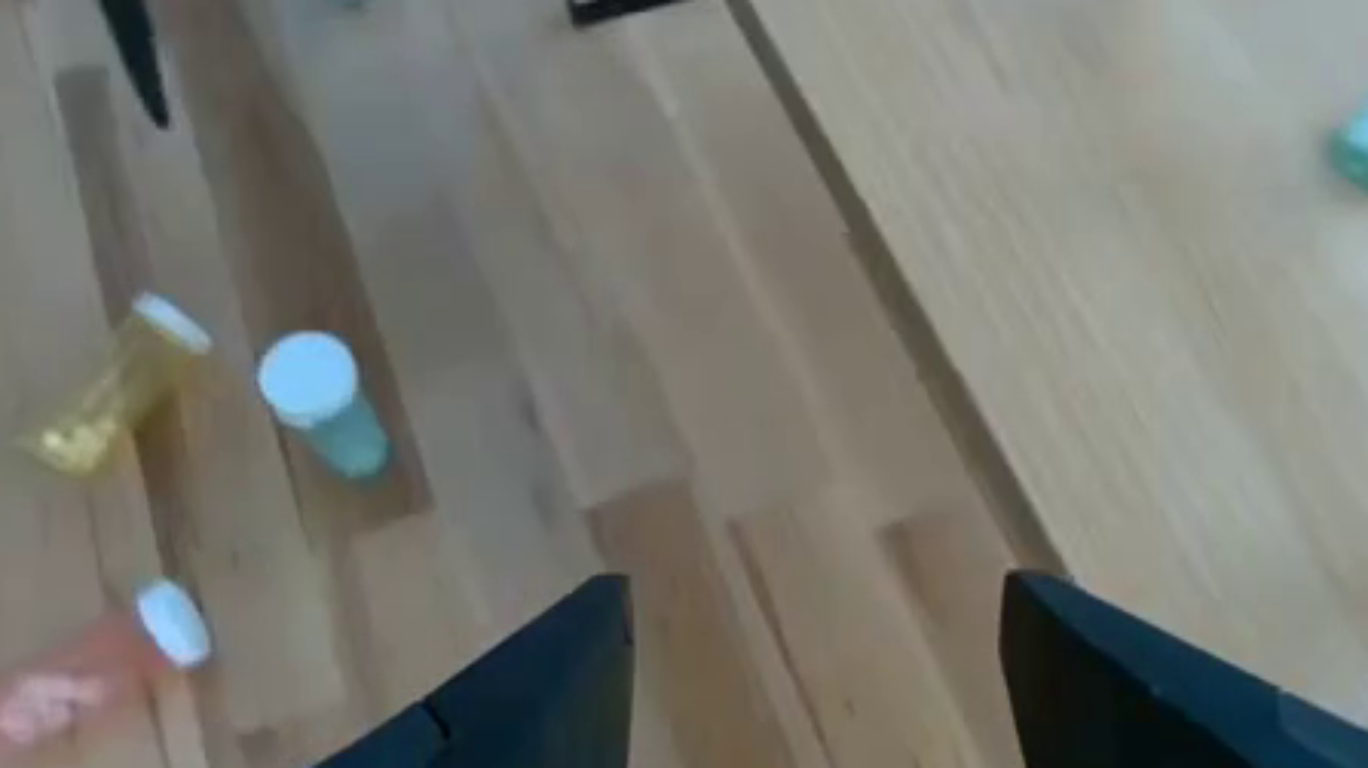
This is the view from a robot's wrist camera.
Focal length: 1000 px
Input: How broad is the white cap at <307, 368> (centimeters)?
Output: 2.5 centimeters.
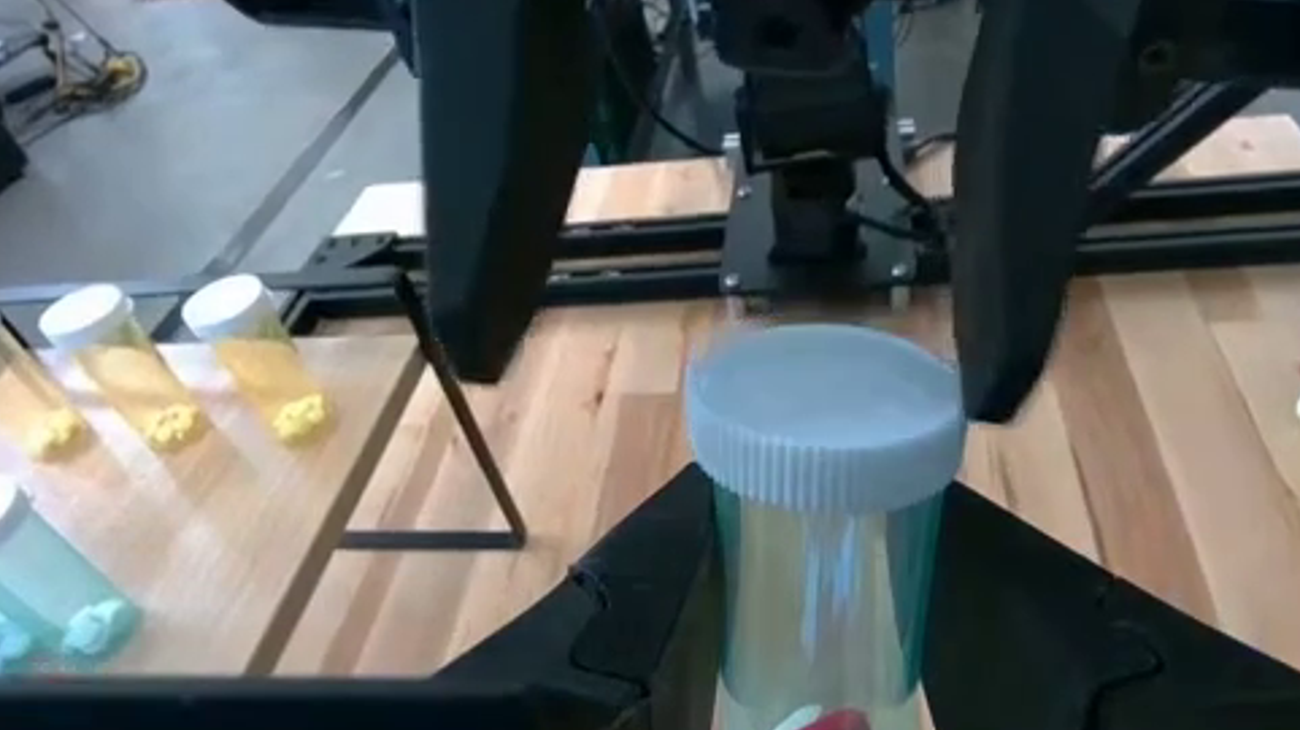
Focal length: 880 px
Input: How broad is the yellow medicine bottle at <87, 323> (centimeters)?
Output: 2.4 centimeters.
